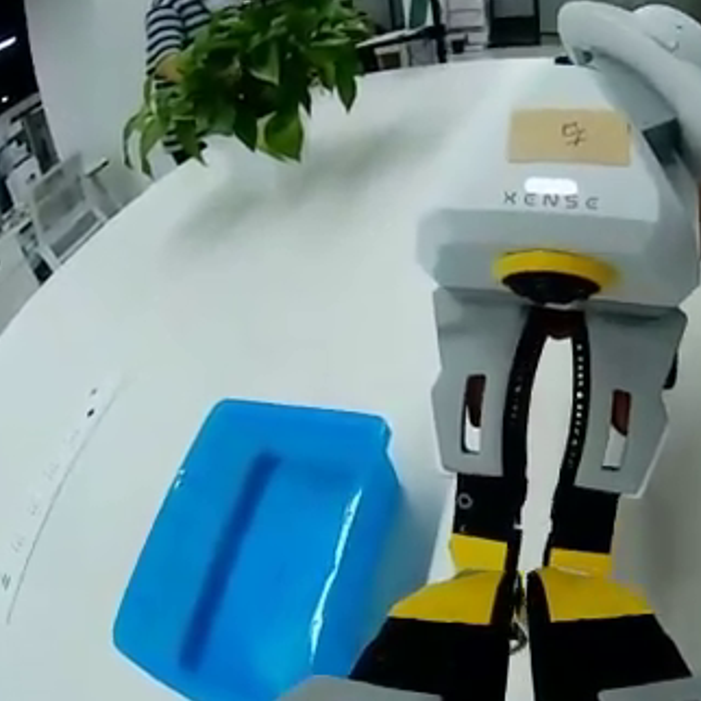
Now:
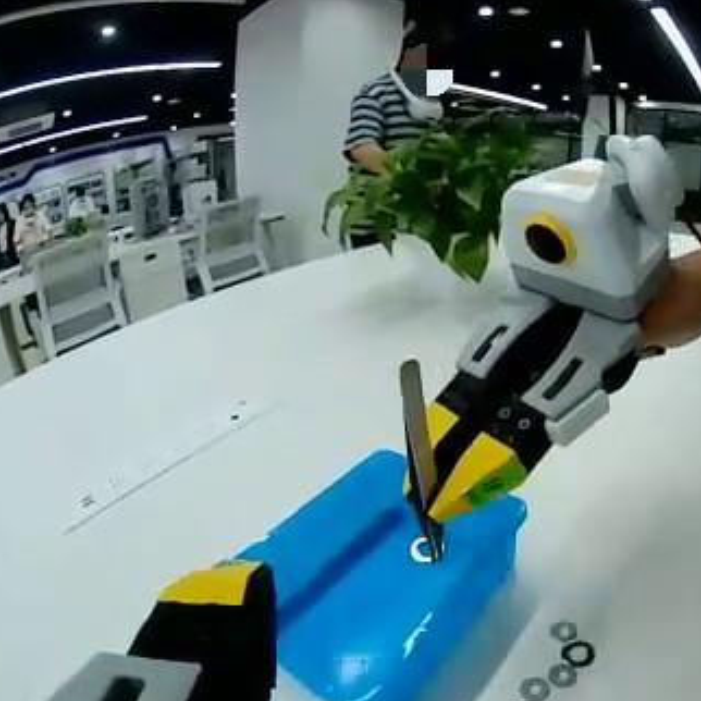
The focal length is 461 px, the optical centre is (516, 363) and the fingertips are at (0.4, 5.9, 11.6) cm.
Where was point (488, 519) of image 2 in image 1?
[351, 442]
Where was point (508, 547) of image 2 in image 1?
[386, 468]
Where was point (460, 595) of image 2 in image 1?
[357, 536]
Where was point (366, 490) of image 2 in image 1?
[222, 458]
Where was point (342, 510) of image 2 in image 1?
[207, 492]
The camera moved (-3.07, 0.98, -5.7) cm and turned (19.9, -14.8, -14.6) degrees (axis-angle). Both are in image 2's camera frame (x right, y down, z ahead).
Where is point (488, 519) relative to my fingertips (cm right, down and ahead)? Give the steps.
In image 1: (351, 442)
Lens distortion: too large to triangulate
Depth by eye ≈ 28.7 cm
Right of the camera ≈ -1.8 cm
Down from the camera ≈ 10.1 cm
Offset = (right, down, depth) - fingertips = (-1.8, 10.1, 28.7) - (0.4, 5.9, 11.6) = (-2.2, 4.2, 17.1) cm
Would the fingertips close on that exact spot? no
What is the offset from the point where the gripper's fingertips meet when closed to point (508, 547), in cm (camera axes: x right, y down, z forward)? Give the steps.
In image 1: (386, 468)
Lens distortion: too large to triangulate
Depth by eye ≈ 26.8 cm
Right of the camera ≈ -0.5 cm
Down from the camera ≈ 11.3 cm
Offset = (right, down, depth) - fingertips = (-0.5, 11.3, 26.8) - (0.4, 5.9, 11.6) = (-0.9, 5.4, 15.2) cm
Would the fingertips close on that exact spot? no
